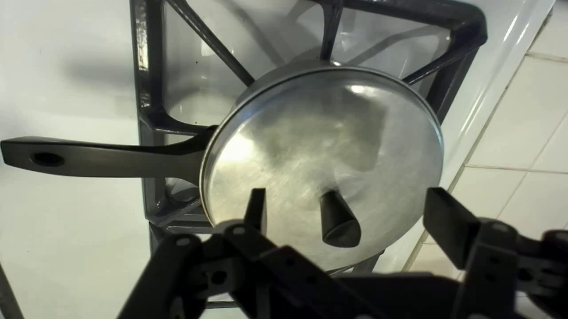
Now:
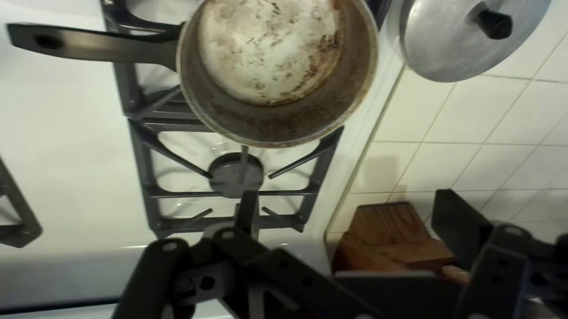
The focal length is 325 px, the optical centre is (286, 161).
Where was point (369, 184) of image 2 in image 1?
hidden
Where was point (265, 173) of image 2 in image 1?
hidden
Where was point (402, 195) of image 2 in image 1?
hidden
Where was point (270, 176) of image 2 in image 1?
hidden
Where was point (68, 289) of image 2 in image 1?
out of view
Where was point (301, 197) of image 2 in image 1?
hidden
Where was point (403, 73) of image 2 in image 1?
[459, 174]
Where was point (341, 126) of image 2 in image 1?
hidden
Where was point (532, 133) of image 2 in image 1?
out of view
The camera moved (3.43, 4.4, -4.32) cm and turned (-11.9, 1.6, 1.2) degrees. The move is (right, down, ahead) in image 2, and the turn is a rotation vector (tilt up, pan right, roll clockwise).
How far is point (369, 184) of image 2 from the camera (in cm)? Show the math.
Match in image 1: hidden, so can't triangulate
Estimated depth ~ 53.6 cm
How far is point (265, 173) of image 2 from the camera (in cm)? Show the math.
Match in image 1: hidden, so can't triangulate
Estimated depth ~ 48.1 cm
